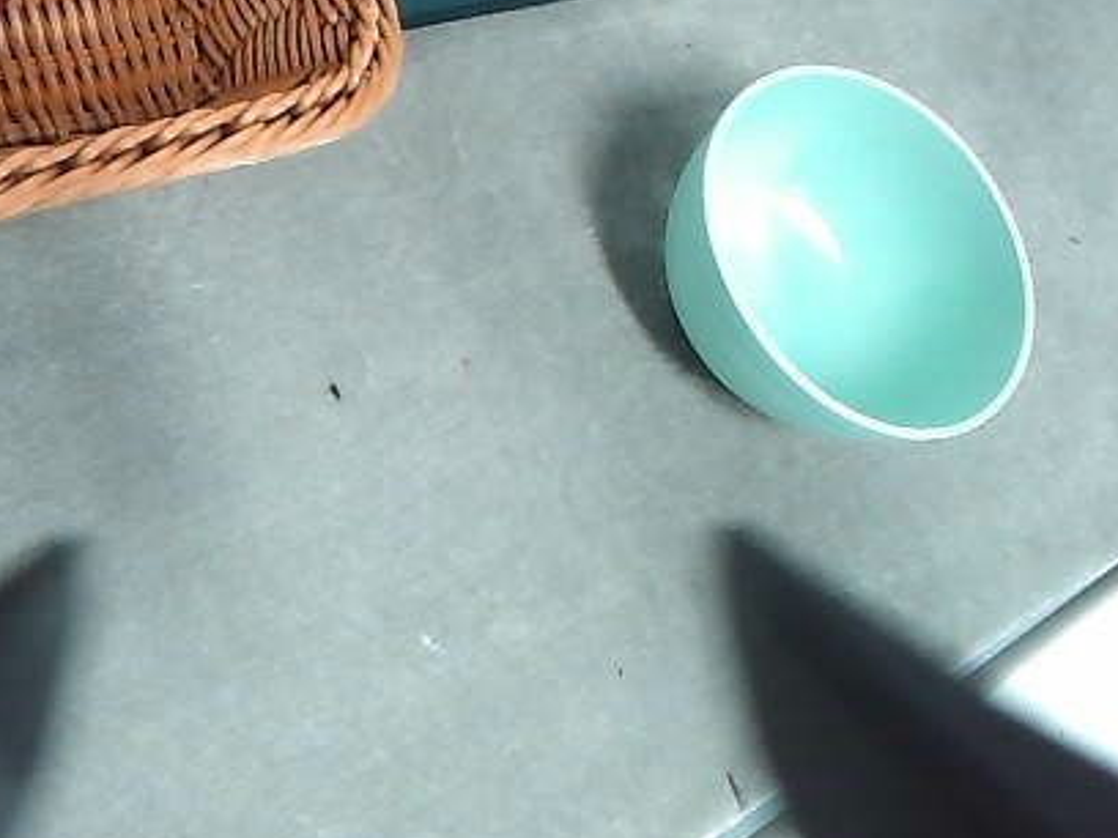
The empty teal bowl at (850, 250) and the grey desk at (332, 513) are 22 cm apart.
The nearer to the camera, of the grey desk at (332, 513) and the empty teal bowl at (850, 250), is the grey desk.
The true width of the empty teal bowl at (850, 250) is 12 cm.
